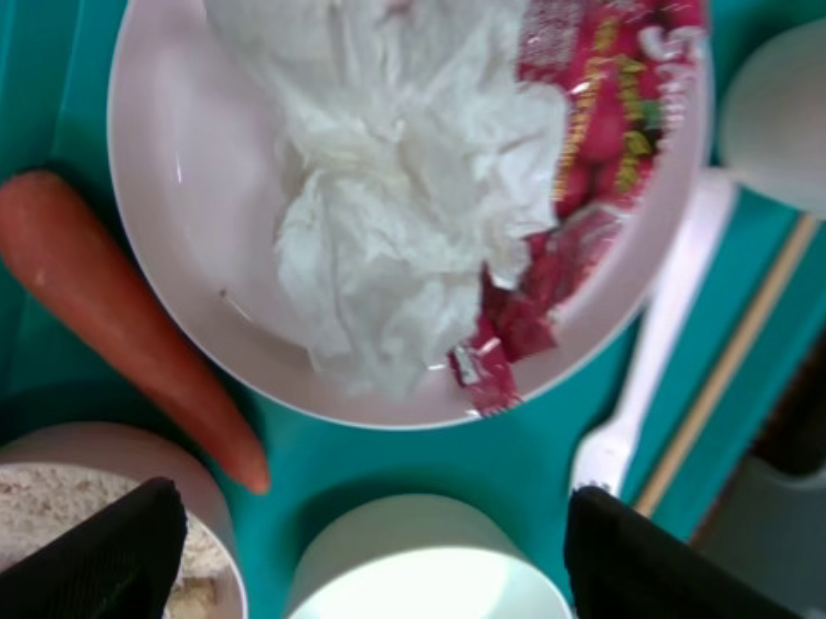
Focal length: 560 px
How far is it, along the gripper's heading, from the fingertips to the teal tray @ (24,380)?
It's 10.0 cm.

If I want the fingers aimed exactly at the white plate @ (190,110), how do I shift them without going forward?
That's 5.8 cm left and 5.2 cm up.

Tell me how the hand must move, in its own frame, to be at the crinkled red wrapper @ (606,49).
Shift 5.8 cm right, 7.0 cm up and 8.3 cm forward.

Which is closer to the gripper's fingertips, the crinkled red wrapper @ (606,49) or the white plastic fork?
It's the crinkled red wrapper.

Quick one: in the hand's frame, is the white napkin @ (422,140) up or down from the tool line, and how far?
The TCP, moving up or down in the gripper's own frame to center on the white napkin @ (422,140), needs to go 4.8 cm up.

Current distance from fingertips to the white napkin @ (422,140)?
That's about 9.6 cm.

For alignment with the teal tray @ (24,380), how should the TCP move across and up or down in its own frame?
In the gripper's own frame, pointing the fingers straight at the teal tray @ (24,380) calls for a shift of 12.7 cm left and 3.9 cm down.

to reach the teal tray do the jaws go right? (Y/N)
N

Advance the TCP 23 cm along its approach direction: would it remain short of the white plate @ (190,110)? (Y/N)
N

